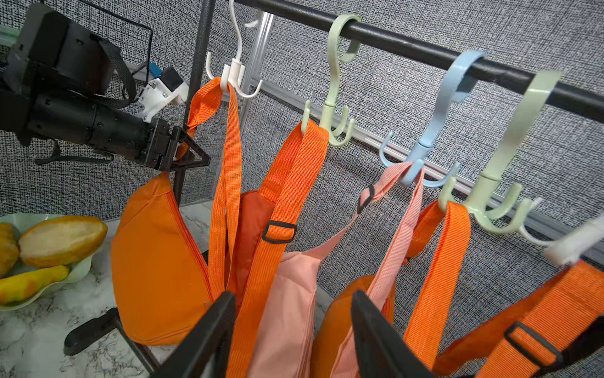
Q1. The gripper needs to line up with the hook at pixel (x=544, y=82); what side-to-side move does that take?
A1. 7.2 inches right, roughly.

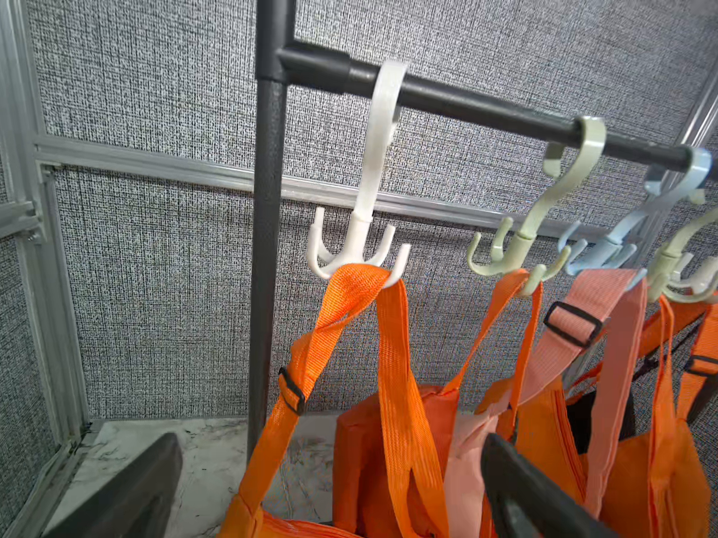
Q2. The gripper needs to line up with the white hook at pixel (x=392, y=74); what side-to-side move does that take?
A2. 1.5 inches right, roughly.

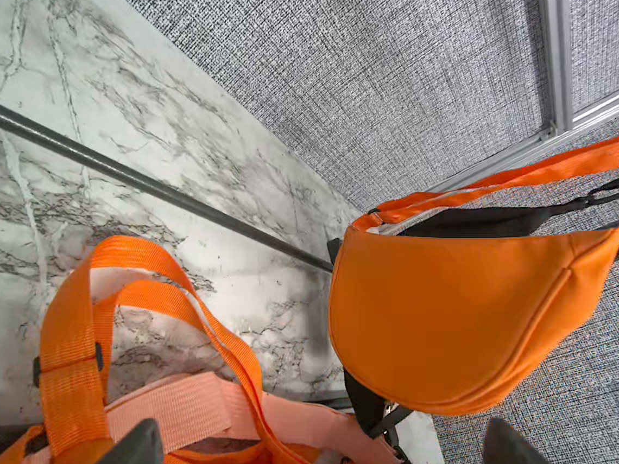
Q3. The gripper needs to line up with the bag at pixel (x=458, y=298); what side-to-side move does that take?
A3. 4.0 inches right, roughly.

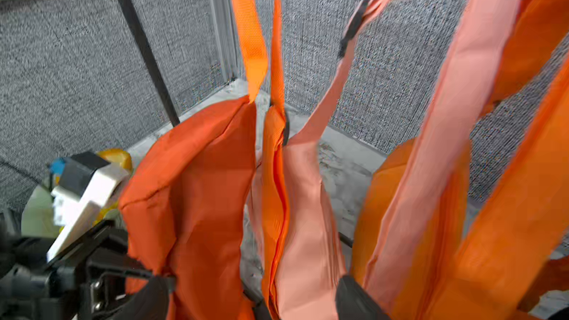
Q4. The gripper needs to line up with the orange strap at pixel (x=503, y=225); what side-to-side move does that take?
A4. 4.5 inches right, roughly.

